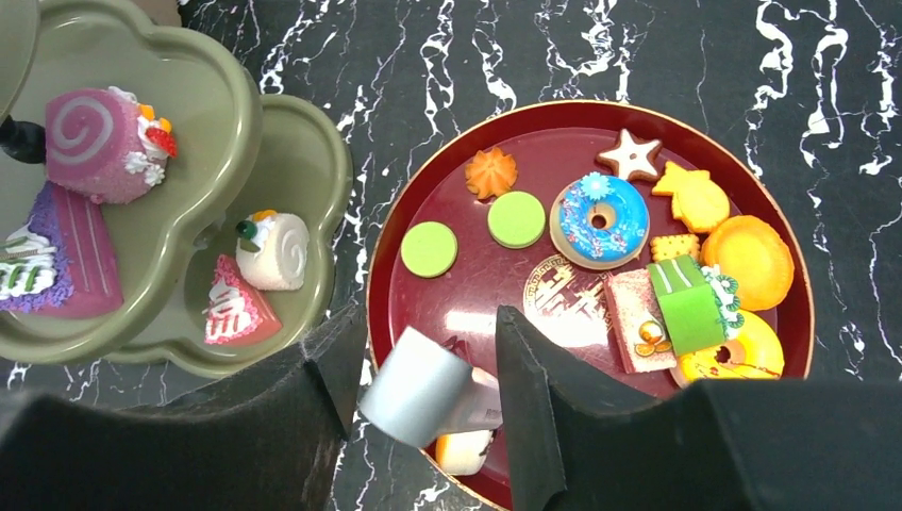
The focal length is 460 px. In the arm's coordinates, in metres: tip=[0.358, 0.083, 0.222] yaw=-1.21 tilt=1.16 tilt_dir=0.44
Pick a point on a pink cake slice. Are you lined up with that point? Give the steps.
Pink cake slice: at (83, 295)
Where the gripper would land if lowered vertically: (487, 357)
Offset right in the picture ≈ -0.194 m
Offset up in the picture ≈ 0.024 m
Picture right, in the arm's axes = (cos(yaw), sin(yaw)) = (cos(-1.21), sin(-1.21)) = (0.353, -0.936)
Picture up, in the arm's axes = (-sin(yaw), cos(yaw)) = (0.936, 0.353)
Move = offset right × picture right + offset up × picture up = -0.194 × (0.353, -0.936) + 0.024 × (0.936, 0.353) = (-0.046, 0.190) m
New position = tip + move = (0.358, 0.083) + (-0.046, 0.190) = (0.312, 0.273) m
Distance to move = √((-0.046)² + 0.190²) = 0.195 m
Lined up (within 0.02 m)? 0.195 ≥ 0.02, so no
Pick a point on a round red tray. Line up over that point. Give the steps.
Round red tray: at (552, 133)
Where the gripper would land if lowered vertically: (487, 357)
Offset right in the picture ≈ 0.058 m
Offset up in the picture ≈ 0.177 m
Picture right, in the arm's axes = (cos(yaw), sin(yaw)) = (cos(-1.21), sin(-1.21)) = (0.353, -0.936)
Picture up, in the arm's axes = (-sin(yaw), cos(yaw)) = (0.936, 0.353)
Move = offset right × picture right + offset up × picture up = 0.058 × (0.353, -0.936) + 0.177 × (0.936, 0.353) = (0.186, 0.008) m
New position = tip + move = (0.358, 0.083) + (0.186, 0.008) = (0.544, 0.091) m
Distance to move = √(0.186² + 0.008²) = 0.186 m
Lined up already (within 0.02 m)? 0.186 ≥ 0.02, so no
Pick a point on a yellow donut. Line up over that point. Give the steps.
Yellow donut: at (753, 361)
Where the gripper would land if lowered vertically: (487, 357)
Offset right in the picture ≈ 0.170 m
Offset up in the picture ≈ -0.009 m
Picture right, in the arm's axes = (cos(yaw), sin(yaw)) = (cos(-1.21), sin(-1.21)) = (0.353, -0.936)
Picture up, in the arm's axes = (-sin(yaw), cos(yaw)) = (0.936, 0.353)
Move = offset right × picture right + offset up × picture up = 0.170 × (0.353, -0.936) + (-0.009) × (0.936, 0.353) = (0.052, -0.162) m
New position = tip + move = (0.358, 0.083) + (0.052, -0.162) = (0.410, -0.079) m
Distance to move = √(0.052² + (-0.162)²) = 0.170 m
Lined up already (within 0.02 m)? 0.170 ≥ 0.02, so no
